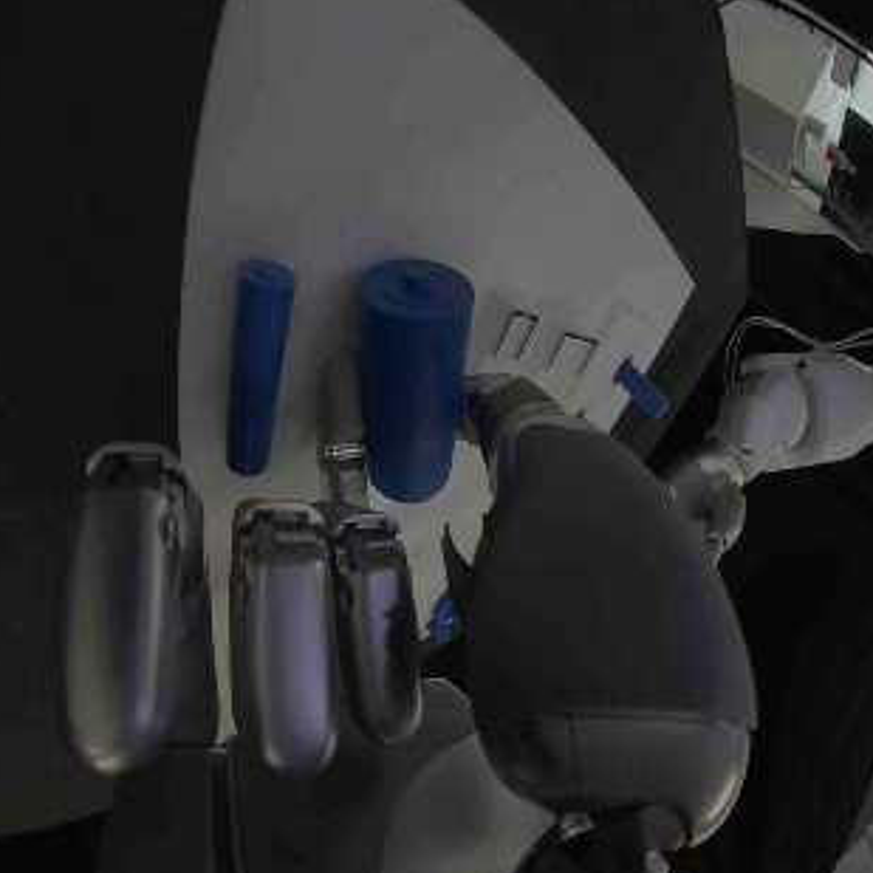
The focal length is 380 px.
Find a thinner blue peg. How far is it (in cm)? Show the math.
Pixel: (261, 365)
Edge pixels: (248, 476), (269, 260)
Size in the image = sqrt((269 - 248)^2 + (476 - 260)^2) = 217 px
Actual size ≈ 4.8 cm
Depth = focal length * actual size / size in the image = 380 * 4.8 / 217 = 8.4 cm
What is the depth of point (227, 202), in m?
0.07
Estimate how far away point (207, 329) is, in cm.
8.4
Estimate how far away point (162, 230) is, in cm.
6.7
